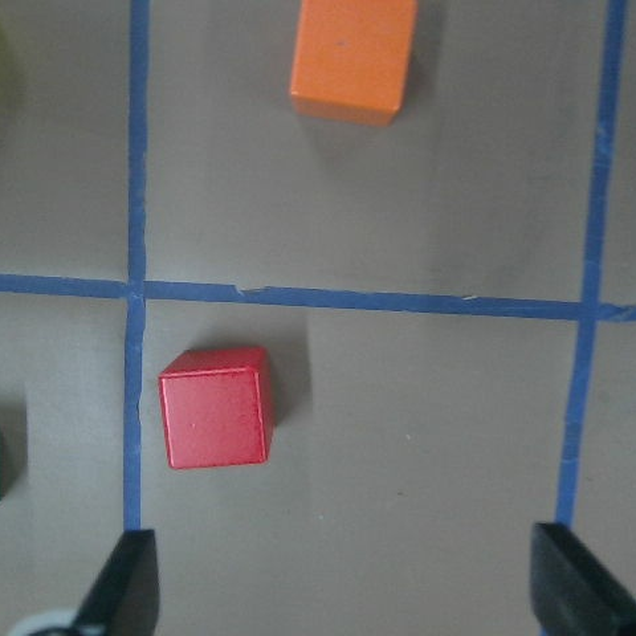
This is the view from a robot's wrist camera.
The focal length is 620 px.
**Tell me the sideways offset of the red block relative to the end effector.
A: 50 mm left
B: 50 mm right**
A

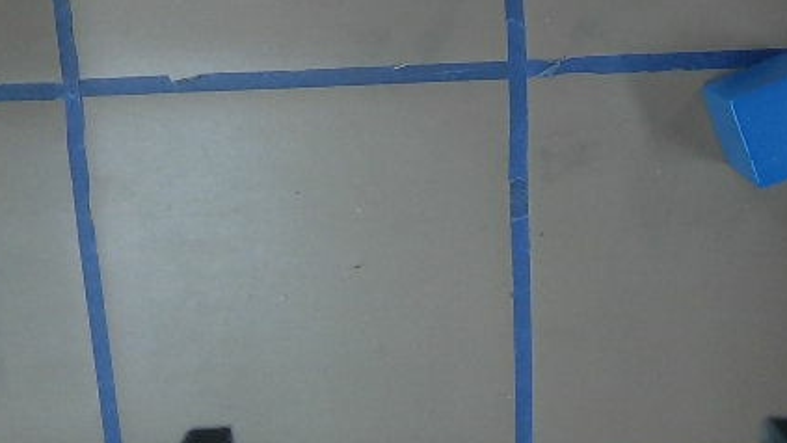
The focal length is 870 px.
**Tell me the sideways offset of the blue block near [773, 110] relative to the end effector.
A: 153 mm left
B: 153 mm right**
B

